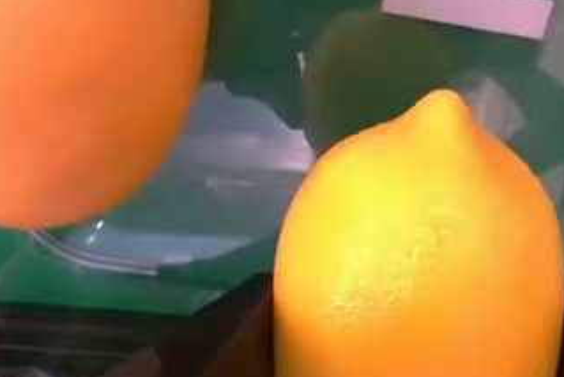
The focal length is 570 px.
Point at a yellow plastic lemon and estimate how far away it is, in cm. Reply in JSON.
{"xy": [419, 287], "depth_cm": 7.8}
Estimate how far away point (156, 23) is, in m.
0.085
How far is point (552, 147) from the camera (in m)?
0.141
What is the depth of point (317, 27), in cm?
12.5
